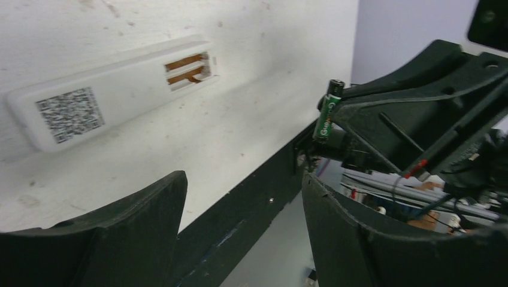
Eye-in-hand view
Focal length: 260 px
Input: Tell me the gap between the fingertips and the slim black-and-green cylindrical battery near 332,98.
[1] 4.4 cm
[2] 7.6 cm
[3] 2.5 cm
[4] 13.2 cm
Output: 2
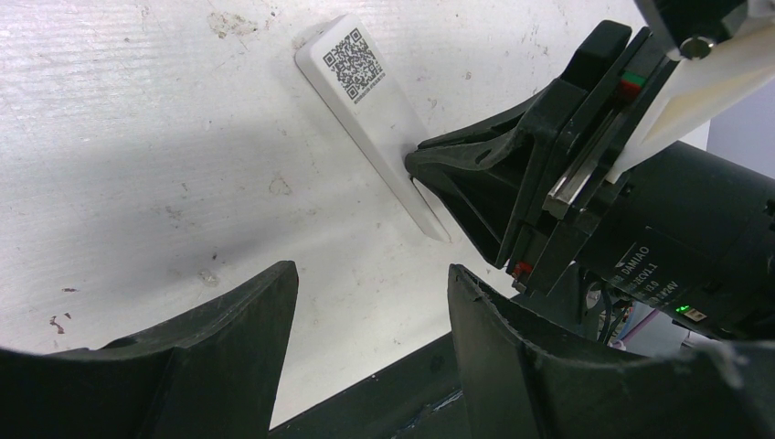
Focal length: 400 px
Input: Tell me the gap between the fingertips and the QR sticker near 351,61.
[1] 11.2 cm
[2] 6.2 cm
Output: 1
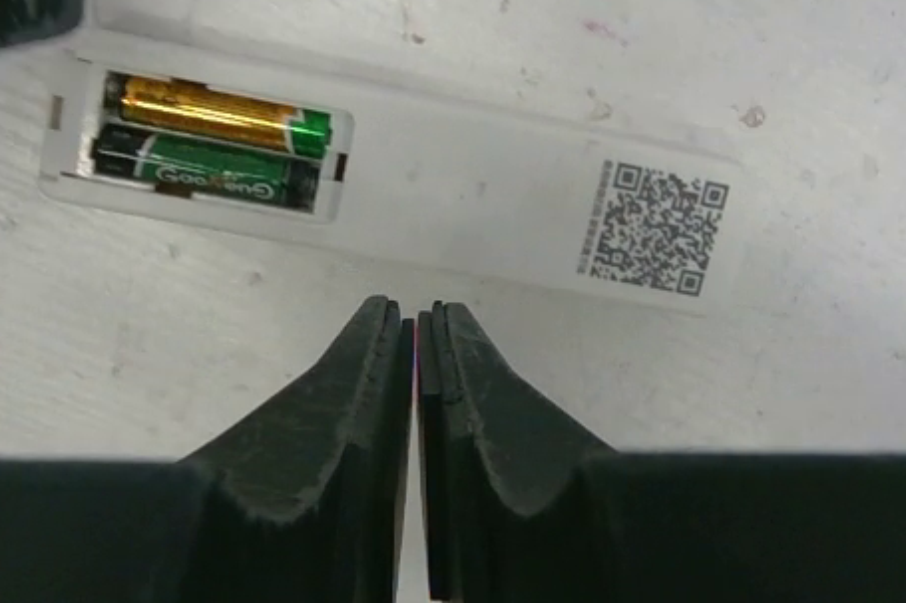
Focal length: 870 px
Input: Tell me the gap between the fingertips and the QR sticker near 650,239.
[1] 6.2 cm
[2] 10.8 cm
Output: 1
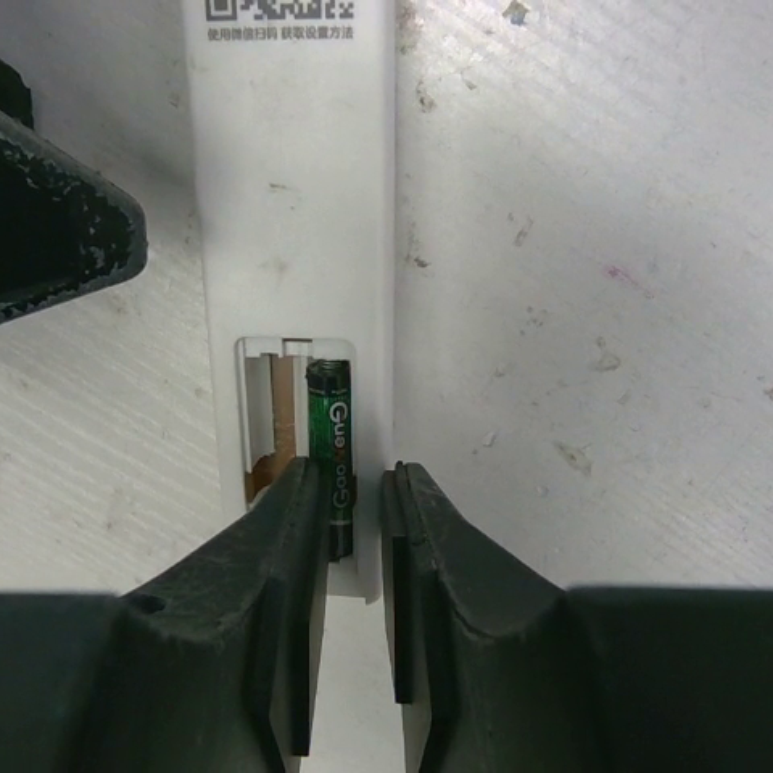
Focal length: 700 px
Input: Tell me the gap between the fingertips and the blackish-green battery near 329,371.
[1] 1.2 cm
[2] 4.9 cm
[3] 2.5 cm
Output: 3
